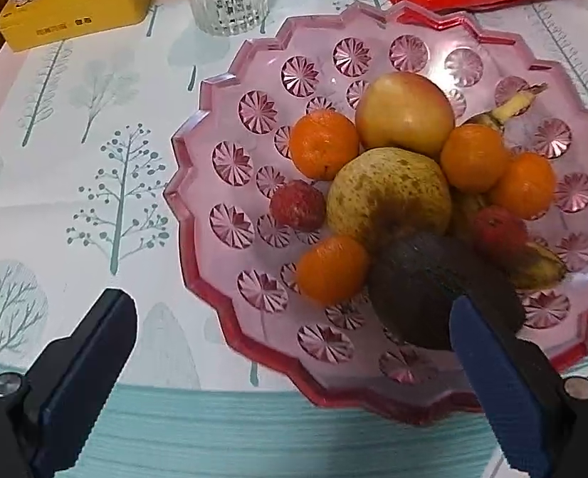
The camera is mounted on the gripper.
**Can you tell if pixel column 421, row 372 is closer to the camera than pixel column 199, row 362? (Y/N)**
Y

**How distant is pixel column 48, row 377 from pixel column 253, row 178? A rough figure will do. Write numbers in words.**
twenty-one centimetres

**Please tell me the depth of pixel column 48, row 377 as seen from the camera. A rough figure will do. Write numbers in words.**
eight centimetres

**Which is closer to the camera if you compare pixel column 107, row 205 and pixel column 392, row 135?**
pixel column 392, row 135

**What distance separates pixel column 253, row 178 from the camera? A rough figure will do. Write numbers in words.**
twenty-seven centimetres

**Distance of pixel column 391, row 366 from the lens? A rough figure will do. Write numbers in words.**
twenty-one centimetres

**I want to know how far pixel column 199, row 362 is from pixel column 107, row 205. A rough figure will do. Write numbers in words.**
fourteen centimetres

